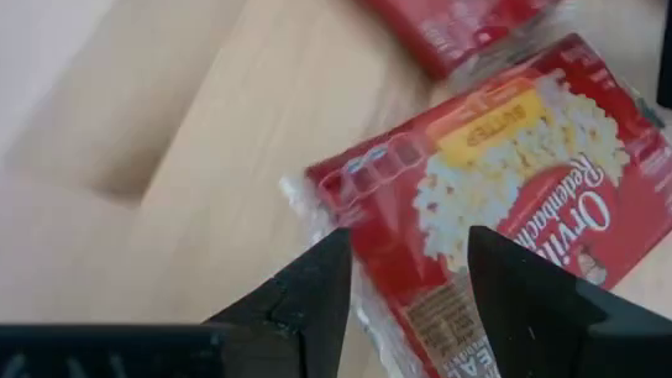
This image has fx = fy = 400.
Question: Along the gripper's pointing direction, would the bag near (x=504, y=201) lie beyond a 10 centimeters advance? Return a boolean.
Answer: false

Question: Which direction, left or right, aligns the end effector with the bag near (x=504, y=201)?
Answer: right

